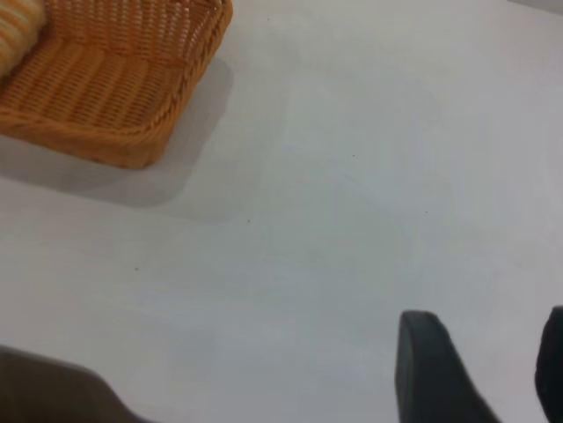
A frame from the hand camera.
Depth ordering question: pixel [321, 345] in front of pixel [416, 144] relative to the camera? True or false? true
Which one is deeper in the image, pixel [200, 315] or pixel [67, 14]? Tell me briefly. Pixel [67, 14] is deeper.
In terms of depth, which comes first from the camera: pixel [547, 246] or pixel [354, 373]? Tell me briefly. The nearer one is pixel [354, 373].
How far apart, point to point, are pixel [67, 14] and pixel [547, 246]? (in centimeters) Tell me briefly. Around 52.1 cm, point to point.
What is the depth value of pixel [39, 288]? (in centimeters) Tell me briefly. The depth is 43.5 cm.
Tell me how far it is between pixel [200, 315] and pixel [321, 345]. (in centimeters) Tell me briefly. I get 10.2 cm.
